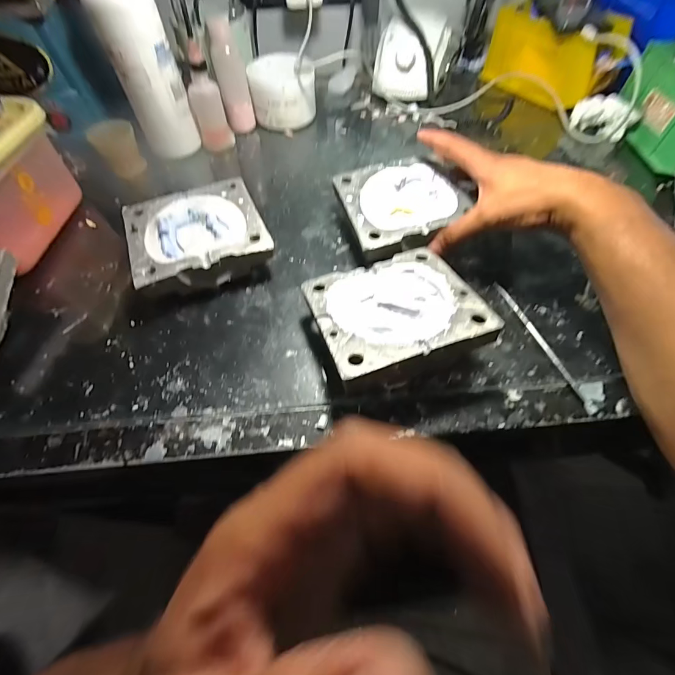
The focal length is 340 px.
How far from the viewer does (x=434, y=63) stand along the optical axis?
0.504 m

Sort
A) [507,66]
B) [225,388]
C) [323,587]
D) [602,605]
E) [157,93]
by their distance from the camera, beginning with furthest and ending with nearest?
[602,605]
[507,66]
[157,93]
[225,388]
[323,587]

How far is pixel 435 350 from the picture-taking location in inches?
9.76

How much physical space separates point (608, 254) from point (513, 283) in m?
0.105

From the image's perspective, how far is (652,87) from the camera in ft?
1.482

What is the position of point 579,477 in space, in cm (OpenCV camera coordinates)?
(58.4, 33.8, 83.2)

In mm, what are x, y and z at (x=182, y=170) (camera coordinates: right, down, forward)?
(-215, -231, 478)

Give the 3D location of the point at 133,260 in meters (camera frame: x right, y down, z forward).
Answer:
(-0.189, -0.071, 0.320)

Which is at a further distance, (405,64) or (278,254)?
(405,64)

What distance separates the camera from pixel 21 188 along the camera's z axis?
1.117 feet

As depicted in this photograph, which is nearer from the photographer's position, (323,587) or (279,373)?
(323,587)

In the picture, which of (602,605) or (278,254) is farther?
(602,605)

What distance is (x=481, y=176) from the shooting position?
1.029 feet

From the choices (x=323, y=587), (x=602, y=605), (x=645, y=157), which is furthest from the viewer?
(x=602, y=605)

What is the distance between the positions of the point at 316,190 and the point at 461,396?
31.0cm

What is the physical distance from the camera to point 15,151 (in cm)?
33.1

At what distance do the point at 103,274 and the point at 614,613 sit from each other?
1.126 meters

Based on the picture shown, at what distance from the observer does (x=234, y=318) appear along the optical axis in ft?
1.094

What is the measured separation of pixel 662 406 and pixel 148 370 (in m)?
0.389

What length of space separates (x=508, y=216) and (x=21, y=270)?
46.9cm

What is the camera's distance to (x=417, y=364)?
25.1 centimetres

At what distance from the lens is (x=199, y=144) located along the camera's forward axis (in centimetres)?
48.0

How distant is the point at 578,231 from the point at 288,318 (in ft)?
0.821
